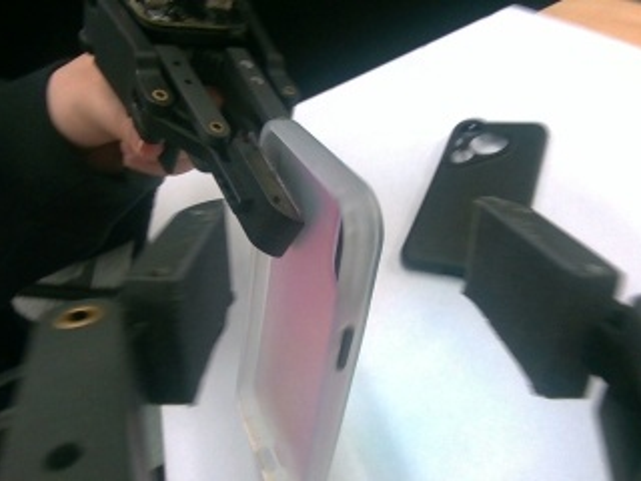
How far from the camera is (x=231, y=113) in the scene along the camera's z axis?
20.3 cm

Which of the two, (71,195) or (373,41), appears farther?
(373,41)

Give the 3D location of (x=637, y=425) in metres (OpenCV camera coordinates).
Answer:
(0.046, 0.027, 0.063)

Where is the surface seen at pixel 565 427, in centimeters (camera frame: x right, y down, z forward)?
(12.2, 9.3, 21.5)

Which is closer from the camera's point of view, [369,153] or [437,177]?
[437,177]

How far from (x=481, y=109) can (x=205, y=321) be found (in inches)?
15.52

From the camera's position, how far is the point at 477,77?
1.472 ft

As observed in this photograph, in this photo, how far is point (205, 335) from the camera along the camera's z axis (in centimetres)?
8.8

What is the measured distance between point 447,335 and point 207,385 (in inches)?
6.42

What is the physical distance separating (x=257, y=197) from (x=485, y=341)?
0.589 feet

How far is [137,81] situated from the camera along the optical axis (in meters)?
0.158

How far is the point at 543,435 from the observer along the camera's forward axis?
0.708 feet

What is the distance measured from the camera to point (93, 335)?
68 mm

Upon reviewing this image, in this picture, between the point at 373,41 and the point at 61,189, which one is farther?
the point at 373,41

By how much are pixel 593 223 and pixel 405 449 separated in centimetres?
19.4

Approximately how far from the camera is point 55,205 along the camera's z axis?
0.263 meters

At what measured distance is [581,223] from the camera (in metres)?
0.293

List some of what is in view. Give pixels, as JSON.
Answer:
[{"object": "black phone case", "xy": [477, 189]}]
